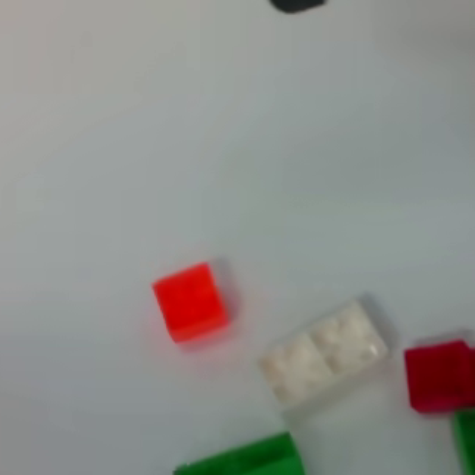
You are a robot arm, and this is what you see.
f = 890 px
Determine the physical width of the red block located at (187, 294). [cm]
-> 1.6 centimetres
